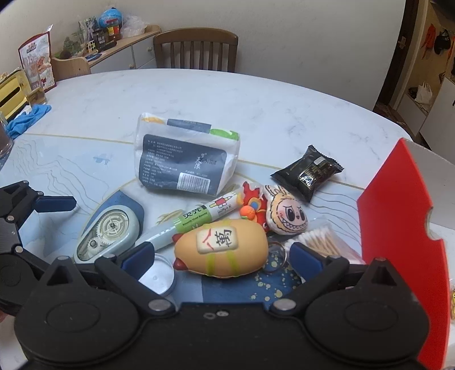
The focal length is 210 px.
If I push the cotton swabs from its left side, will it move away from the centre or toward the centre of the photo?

away from the centre

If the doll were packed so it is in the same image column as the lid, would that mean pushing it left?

yes

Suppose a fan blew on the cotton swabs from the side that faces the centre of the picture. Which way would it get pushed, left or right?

right

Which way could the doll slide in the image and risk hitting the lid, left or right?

left

